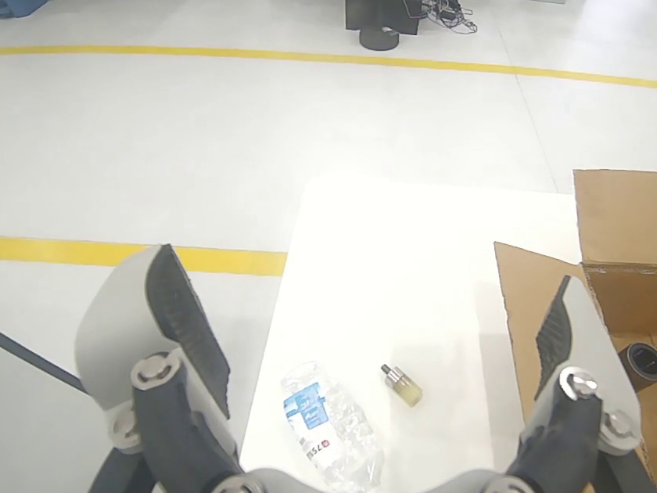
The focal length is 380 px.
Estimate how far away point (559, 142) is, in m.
1.839
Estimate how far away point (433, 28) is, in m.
2.474
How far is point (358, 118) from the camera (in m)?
1.858
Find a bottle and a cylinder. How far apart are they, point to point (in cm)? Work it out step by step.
Bottle: at (329, 431), depth ≈ 41.0 cm
Cylinder: at (642, 363), depth ≈ 46.5 cm
Difference across the image ≈ 39.5 cm
Depth difference = 46.5 - 41.0 = 5.5 cm
Total distance = √(difference across the image² + depth difference²) = √(39.5² + 5.5²) = 39.9 cm
